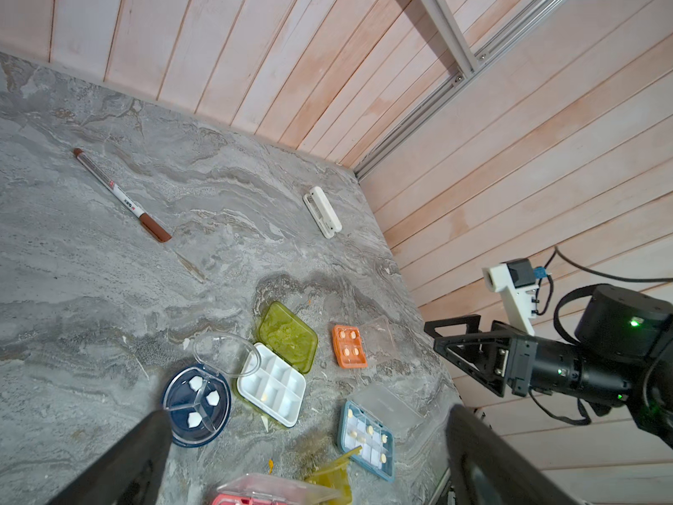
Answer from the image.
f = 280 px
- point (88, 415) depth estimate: 22cm
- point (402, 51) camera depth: 64cm
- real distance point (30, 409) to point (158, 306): 13cm
